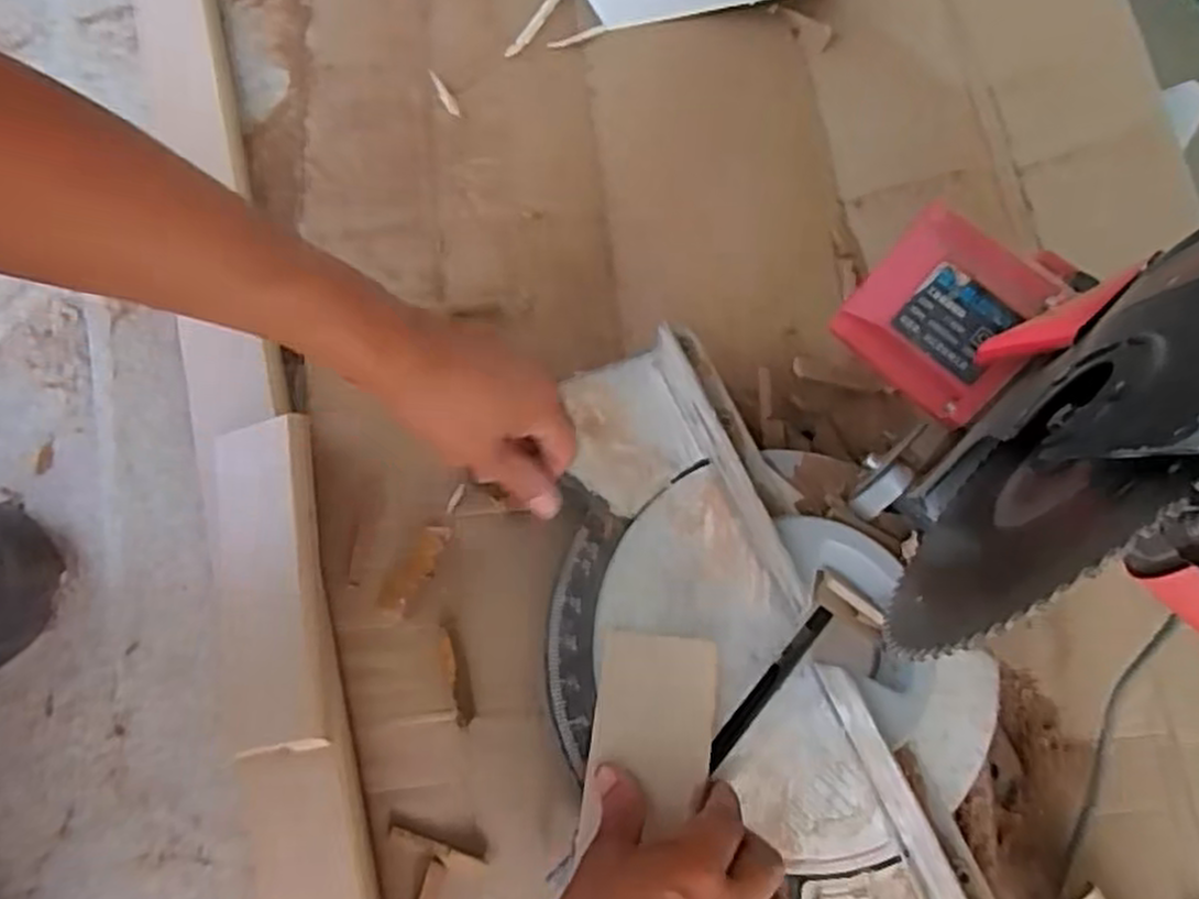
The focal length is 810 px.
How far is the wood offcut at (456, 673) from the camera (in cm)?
55.6
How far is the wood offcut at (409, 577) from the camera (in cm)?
56.7
